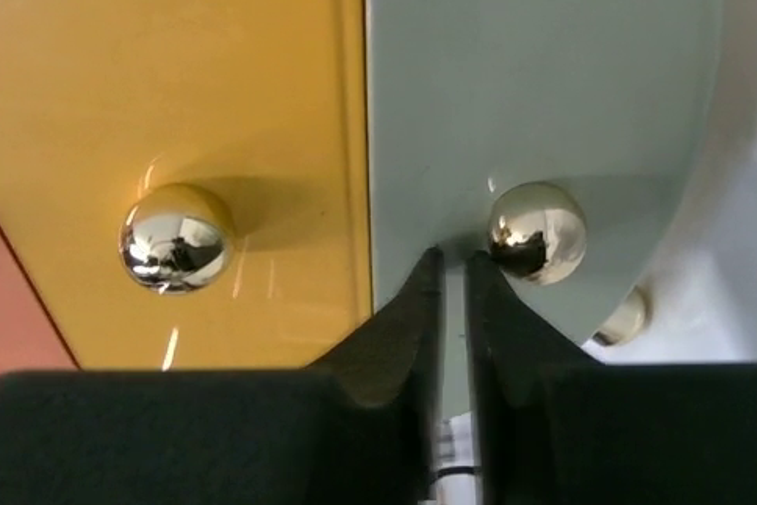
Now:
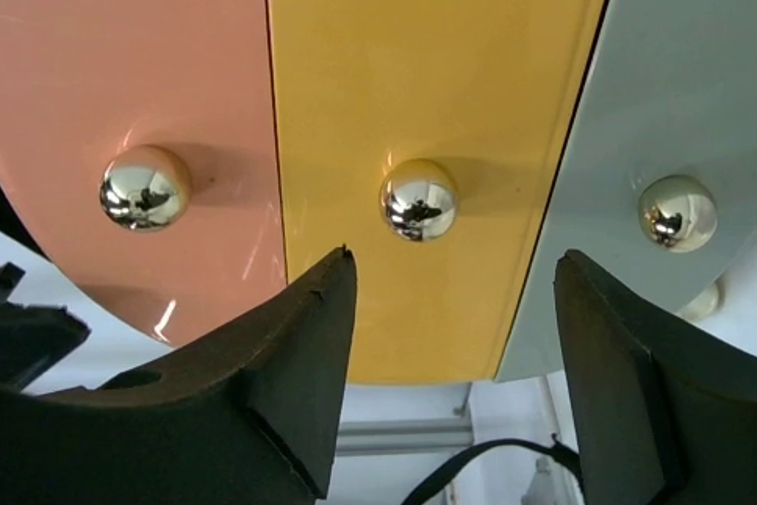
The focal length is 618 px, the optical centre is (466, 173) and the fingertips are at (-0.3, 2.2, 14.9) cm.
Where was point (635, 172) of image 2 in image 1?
[487, 179]
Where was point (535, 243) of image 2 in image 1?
[370, 276]
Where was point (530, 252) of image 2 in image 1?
[368, 287]
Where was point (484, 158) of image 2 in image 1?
[262, 177]
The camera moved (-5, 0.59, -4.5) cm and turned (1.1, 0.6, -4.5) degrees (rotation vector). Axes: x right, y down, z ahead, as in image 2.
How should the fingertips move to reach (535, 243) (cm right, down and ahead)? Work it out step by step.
Same point in image 1: (370, 276)
Lens distortion: small
Without the rotation = (370, 276) rotated by (-1.1, -0.6, 4.5) degrees = (355, 280)
Parallax in x = 355 - 535 = -180 px
Pixels from centre = 355 - 466 = -111 px
Depth = (focal length * move right - pixels from centre * move ahead) / parallax = (618 * (-5) - (-111) * (-4.5)) / (-180) = (-3090 - 499.5) / (-180) = -3589.5 / (-180) = 19.9 cm
Right of the camera = (x - centre x) * depth / focal length = (535 - 466) * 19.9 / 618 = 2.2 cm
Down from the camera = (y - centre y) * depth / focal length = (243 - 173) * 19.9 / 618 = 2.3 cm
Offset = (right, down, depth) - fingertips = (2.2, 2.3, 19.9) - (-0.3, 2.2, 14.9) = (2.5, 0.1, 5.0) cm
Would the fingertips close on that exact spot? no
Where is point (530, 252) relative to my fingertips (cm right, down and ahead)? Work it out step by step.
Same point in image 1: (368, 287)
Lens distortion: small
Without the rotation = (368, 287) rotated by (-1.1, -0.6, 4.5) degrees = (352, 291)
Parallax in x = 352 - 530 = -178 px
Pixels from centre = 352 - 466 = -114 px
Depth = (focal length * move right - pixels from centre * move ahead) / parallax = (618 * (-5) - (-114) * (-4.5)) / (-178) = (-3090 - 513) / (-178) = -3603 / (-178) = 20.2 cm
Right of the camera = (x - centre x) * depth / focal length = (530 - 466) * 20.2 / 618 = 2.1 cm
Down from the camera = (y - centre y) * depth / focal length = (252 - 173) * 20.2 / 618 = 2.6 cm
Offset = (right, down, depth) - fingertips = (2.1, 2.6, 20.2) - (-0.3, 2.2, 14.9) = (2.4, 0.4, 5.3) cm
Would the fingertips close on that exact spot? no
